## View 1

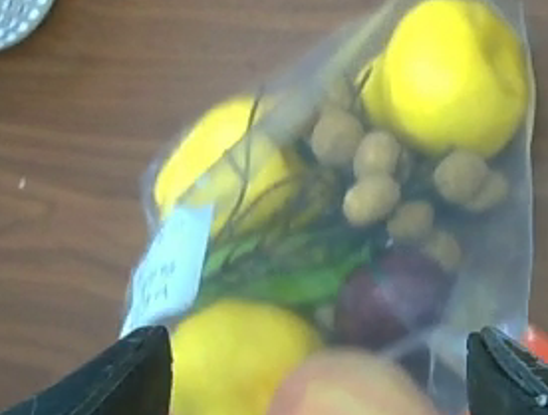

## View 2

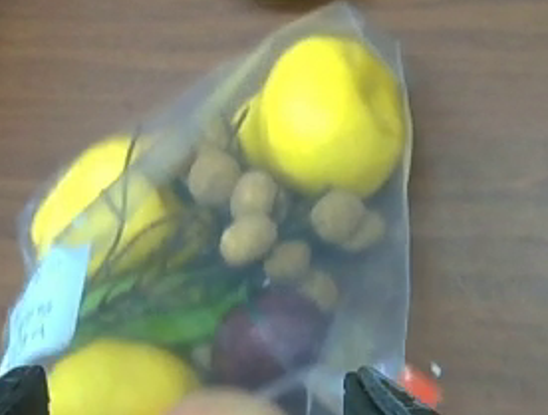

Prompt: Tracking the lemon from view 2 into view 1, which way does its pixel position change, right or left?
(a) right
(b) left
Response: a

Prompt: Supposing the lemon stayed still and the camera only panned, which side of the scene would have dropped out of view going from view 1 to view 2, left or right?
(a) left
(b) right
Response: a

